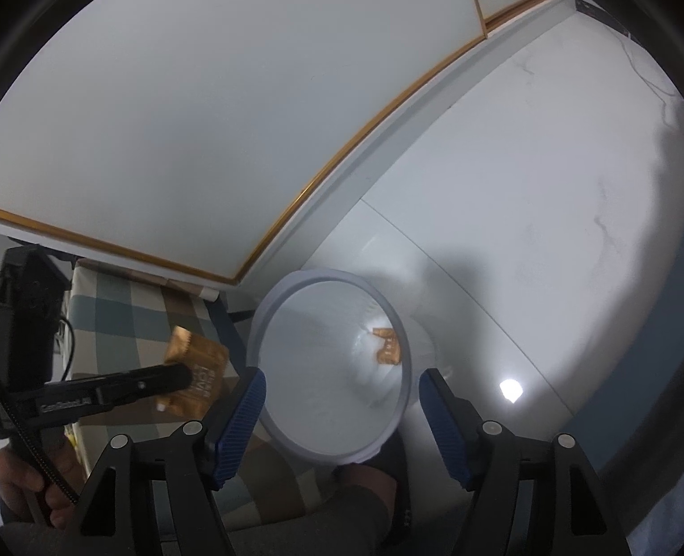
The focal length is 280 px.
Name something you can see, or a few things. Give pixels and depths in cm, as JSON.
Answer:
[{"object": "bin", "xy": [265, 310], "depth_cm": 31.7}]

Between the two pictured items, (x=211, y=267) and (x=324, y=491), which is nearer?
(x=324, y=491)

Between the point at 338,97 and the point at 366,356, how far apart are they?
16.71 inches

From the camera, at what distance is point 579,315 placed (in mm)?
312

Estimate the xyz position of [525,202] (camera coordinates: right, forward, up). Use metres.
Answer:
(0.321, 0.395, 0.139)

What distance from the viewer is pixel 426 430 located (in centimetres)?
40.2

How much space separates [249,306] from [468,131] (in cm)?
63.3

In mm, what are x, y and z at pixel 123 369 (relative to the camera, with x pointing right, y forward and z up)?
(-265, 241, -103)

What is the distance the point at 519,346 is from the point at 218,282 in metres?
0.53

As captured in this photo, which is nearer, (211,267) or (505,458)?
(505,458)

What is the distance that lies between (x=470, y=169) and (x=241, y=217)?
0.42m

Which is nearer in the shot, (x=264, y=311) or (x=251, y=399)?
(x=251, y=399)

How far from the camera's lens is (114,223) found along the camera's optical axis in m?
0.27

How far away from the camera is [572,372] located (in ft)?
0.98

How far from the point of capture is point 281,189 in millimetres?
438

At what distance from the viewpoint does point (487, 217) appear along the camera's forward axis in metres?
0.43

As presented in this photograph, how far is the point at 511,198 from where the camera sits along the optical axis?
1.344 ft

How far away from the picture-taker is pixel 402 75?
0.38 m
